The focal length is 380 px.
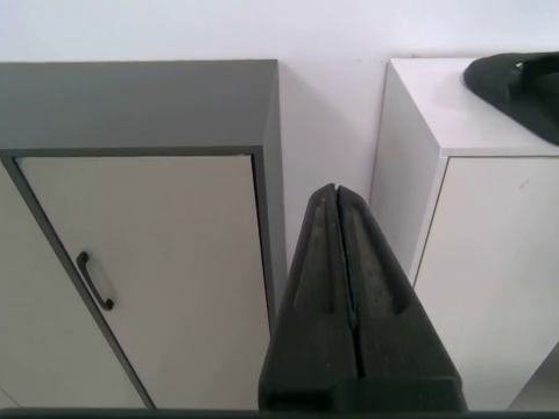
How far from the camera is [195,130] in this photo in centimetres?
37.3

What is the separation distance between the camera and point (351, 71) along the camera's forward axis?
21.61 inches

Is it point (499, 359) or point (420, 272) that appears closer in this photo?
point (420, 272)

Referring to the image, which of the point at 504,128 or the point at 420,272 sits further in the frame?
the point at 420,272

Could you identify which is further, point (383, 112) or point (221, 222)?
point (383, 112)

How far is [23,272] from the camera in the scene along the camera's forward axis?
0.473 m

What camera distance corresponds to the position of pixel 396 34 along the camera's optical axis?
514 mm

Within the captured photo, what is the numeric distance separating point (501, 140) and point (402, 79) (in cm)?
16.4

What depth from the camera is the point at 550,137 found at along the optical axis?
0.330 meters

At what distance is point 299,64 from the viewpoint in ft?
1.792

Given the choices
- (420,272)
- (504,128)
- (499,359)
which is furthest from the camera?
(499,359)

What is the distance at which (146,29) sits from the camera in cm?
52.9

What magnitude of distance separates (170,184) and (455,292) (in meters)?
0.345

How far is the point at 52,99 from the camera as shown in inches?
17.87

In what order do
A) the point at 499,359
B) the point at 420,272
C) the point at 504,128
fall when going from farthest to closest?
the point at 499,359, the point at 420,272, the point at 504,128

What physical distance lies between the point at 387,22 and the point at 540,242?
33.1 centimetres

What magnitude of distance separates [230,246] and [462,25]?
41.8 cm

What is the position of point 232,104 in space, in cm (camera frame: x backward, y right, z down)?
(-41.9, -5.0, -11.1)

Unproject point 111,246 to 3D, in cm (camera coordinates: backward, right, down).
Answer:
(-43.2, -18.1, 4.0)

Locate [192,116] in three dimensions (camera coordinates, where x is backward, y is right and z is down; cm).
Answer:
(-39.7, -8.7, -9.2)

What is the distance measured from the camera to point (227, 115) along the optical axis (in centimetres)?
39.7

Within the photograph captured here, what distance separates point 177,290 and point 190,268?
0.151ft

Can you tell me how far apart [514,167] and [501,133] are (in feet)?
0.113
